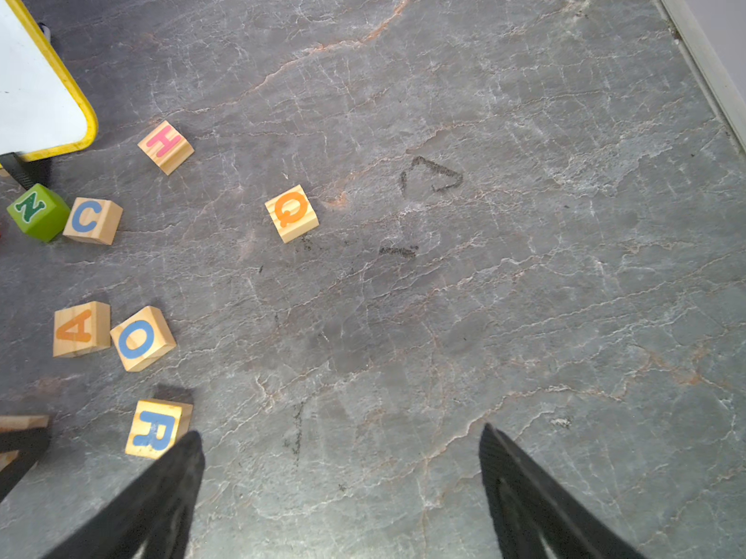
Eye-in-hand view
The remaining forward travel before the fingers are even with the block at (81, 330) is 11.2 cm.
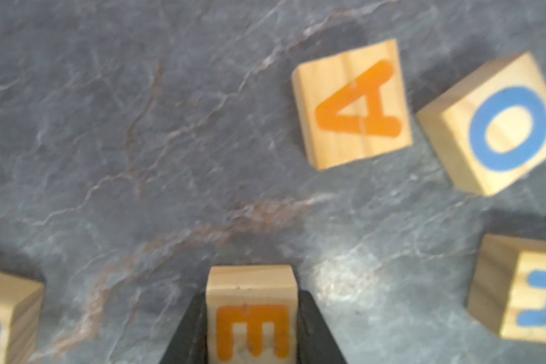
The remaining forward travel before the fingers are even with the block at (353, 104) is 1.3 cm.
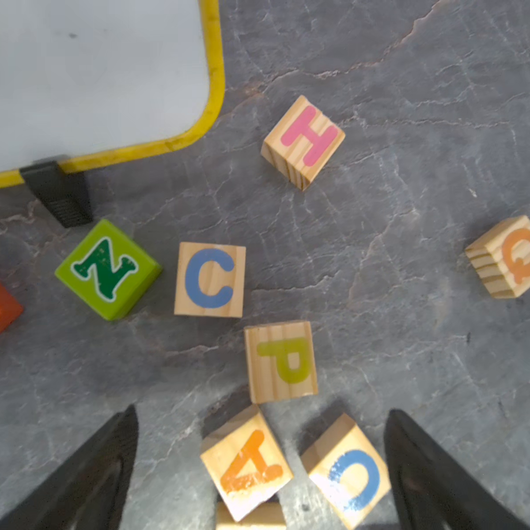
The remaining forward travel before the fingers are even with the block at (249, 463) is 1.3 cm.
